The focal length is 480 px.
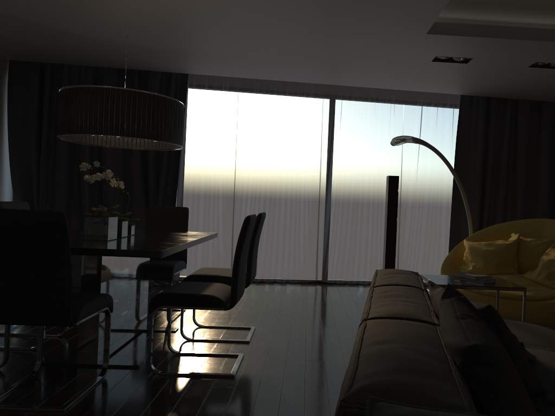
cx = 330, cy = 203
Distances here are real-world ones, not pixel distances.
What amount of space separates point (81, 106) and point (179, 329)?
185cm

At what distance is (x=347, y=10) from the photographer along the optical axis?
11.6 ft

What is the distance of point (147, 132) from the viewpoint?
305cm

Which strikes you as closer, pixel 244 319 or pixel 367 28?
pixel 367 28

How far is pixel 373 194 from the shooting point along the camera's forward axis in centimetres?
638

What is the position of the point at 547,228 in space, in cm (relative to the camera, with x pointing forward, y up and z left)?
(480, -25, -219)

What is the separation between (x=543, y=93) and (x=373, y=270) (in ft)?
9.98

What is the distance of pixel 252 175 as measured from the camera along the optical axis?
20.1ft

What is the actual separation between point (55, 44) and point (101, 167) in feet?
4.95

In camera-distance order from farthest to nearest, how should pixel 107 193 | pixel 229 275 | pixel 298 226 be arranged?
pixel 298 226 → pixel 107 193 → pixel 229 275

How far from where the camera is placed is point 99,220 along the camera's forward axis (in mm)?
2974

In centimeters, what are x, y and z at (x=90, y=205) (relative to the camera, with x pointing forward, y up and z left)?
(564, -2, 283)

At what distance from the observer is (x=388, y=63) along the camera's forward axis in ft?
15.7

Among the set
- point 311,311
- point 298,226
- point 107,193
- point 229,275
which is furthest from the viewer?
point 298,226

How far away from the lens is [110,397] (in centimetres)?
247

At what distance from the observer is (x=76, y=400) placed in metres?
2.40

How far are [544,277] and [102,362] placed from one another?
3.49 m

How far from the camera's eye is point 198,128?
6011mm

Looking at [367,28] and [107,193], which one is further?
[107,193]

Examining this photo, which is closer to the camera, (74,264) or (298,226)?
(74,264)

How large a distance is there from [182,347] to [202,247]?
111 inches

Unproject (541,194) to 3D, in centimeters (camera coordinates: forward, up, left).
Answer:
(628, 12, -279)

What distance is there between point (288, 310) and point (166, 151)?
2.55 meters
